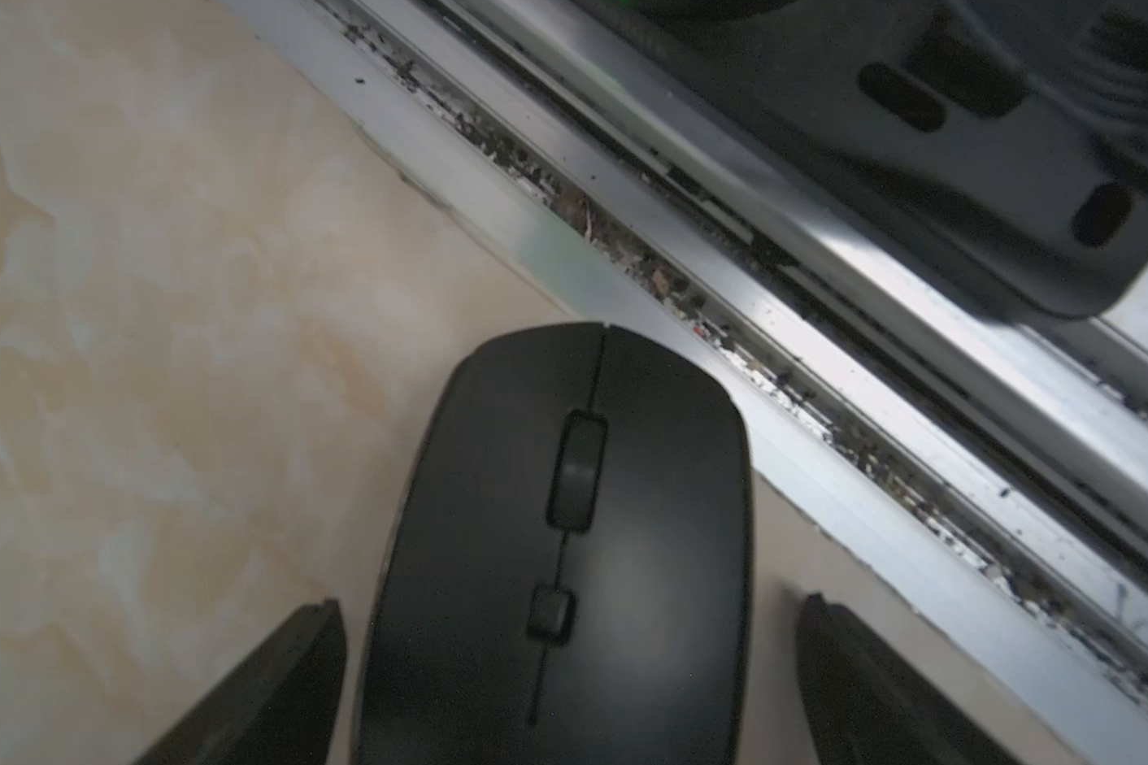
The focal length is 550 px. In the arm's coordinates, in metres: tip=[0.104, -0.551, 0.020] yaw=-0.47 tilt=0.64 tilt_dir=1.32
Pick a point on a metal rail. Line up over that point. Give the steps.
Metal rail: pixel (859, 312)
Spot straight below the gripper: (551, 616)
Error right in the image: about 0.058 m
Error up in the image: about 0.050 m
Image right, in the arm's axes = (cos(yaw), sin(yaw)) = (cos(-0.47), sin(-0.47)) = (0.892, -0.453)
Image up, in the arm's axes = (-sin(yaw), cos(yaw)) = (0.453, 0.892)
Move = error right * image right + error up * image up = 0.058 * (0.892, -0.453) + 0.050 * (0.453, 0.892) = (0.074, 0.018) m
Goal = tip + move = (0.104, -0.551) + (0.074, 0.018) = (0.178, -0.533) m
Length of the move = sqrt(0.074^2 + 0.018^2) = 0.076 m
Lined up already (within 0.02 m)? 0.076 >= 0.02, so no
